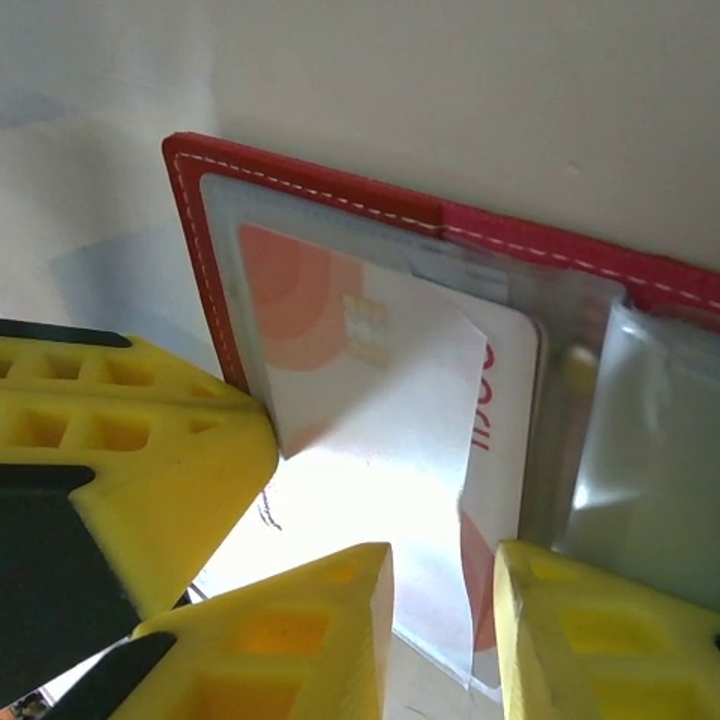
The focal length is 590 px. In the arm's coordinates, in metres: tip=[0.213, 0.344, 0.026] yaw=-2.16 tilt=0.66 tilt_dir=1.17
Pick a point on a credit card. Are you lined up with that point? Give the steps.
Credit card: pixel (395, 405)
Spot straight below the gripper: (468, 544)
Gap right in the image ≈ -0.015 m
Gap up in the image ≈ 0.022 m
Image right, in the arm's axes = (cos(yaw), sin(yaw)) = (cos(-2.16), sin(-2.16)) = (-0.556, -0.831)
Image up, in the arm's axes = (-sin(yaw), cos(yaw)) = (0.831, -0.556)
Move = gap right × image right + gap up × image up = -0.015 × (-0.556, -0.831) + 0.022 × (0.831, -0.556) = (0.027, 0.000) m
Target = tip + move = (0.213, 0.344) + (0.027, 0.000) = (0.240, 0.344) m
Distance to move = √(0.027² + 0.000²) = 0.027 m
Lined up (within 0.02 m)? 0.027 ≥ 0.02, so no
